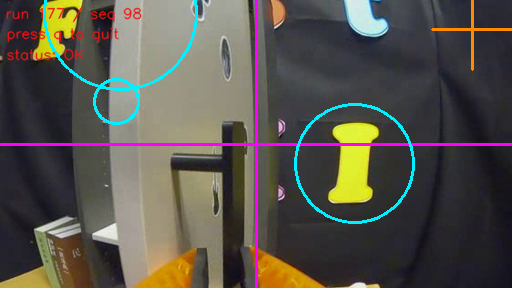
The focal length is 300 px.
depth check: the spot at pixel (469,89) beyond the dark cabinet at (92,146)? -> Yep.
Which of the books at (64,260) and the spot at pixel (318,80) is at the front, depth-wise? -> The books at (64,260).
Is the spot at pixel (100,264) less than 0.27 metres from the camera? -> Nope.
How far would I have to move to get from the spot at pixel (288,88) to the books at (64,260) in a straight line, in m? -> 0.792 metres.
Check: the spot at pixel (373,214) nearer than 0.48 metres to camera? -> Nope.
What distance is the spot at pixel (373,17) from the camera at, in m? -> 0.849 metres.
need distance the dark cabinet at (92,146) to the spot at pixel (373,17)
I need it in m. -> 0.917 metres.
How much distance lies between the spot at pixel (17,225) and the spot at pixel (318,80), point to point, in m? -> 1.215 metres.
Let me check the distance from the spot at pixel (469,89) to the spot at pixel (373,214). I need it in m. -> 0.552 metres.
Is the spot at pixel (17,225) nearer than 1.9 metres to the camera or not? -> Yep.
